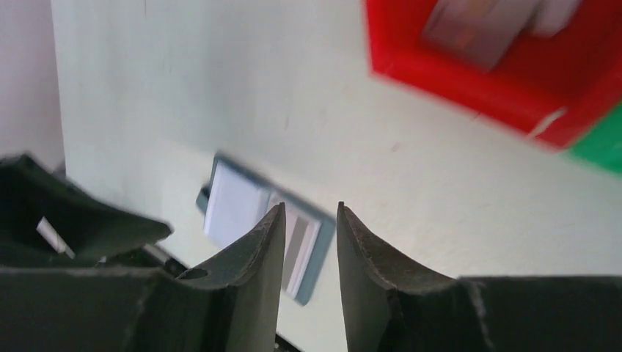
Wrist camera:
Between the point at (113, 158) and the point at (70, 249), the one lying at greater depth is the point at (113, 158).
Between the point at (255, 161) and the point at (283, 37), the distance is 121 millimetres.
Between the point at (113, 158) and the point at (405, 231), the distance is 442 millimetres.
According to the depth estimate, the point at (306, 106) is 277 millimetres from the camera.
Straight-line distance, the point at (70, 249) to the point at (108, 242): 28 millimetres.
